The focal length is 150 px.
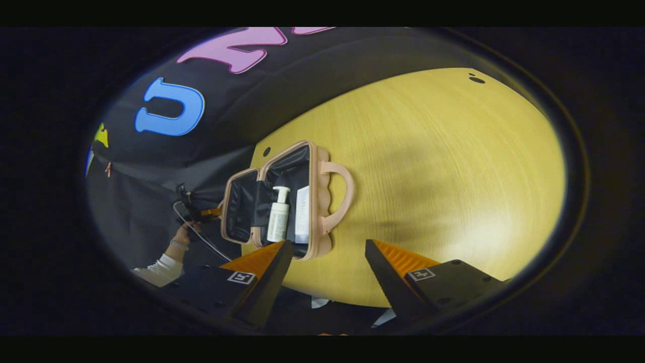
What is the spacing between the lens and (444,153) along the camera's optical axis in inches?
7.38

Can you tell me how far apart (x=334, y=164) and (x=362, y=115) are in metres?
0.166

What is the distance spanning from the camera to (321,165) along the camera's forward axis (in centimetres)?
30.7

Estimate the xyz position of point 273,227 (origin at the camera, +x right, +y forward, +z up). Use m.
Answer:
(-0.128, 0.375, -0.100)

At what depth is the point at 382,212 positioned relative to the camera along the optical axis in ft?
0.810

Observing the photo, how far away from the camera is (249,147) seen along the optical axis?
2.019 ft

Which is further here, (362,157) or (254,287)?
(362,157)

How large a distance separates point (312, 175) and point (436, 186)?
0.225 m

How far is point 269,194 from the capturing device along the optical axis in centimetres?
43.1

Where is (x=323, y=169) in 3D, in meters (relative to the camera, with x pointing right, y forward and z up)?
(0.001, 0.304, 0.056)

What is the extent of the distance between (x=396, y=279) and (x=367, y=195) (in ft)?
0.698

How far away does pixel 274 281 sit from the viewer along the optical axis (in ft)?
0.284

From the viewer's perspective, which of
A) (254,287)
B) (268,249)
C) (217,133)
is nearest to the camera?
(254,287)

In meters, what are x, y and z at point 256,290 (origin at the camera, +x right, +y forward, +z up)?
(-0.038, 0.062, -0.063)

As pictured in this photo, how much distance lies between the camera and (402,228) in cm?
21.6

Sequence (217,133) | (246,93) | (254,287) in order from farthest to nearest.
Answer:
(217,133), (246,93), (254,287)

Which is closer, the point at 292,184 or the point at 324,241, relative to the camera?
the point at 324,241

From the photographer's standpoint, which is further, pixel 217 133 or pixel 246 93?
pixel 217 133

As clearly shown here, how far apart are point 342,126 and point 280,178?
24.5 cm

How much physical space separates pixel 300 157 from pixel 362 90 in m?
0.302

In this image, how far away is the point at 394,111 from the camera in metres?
0.264

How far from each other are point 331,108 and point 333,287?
1.763ft

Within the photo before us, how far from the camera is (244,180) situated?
1.618ft
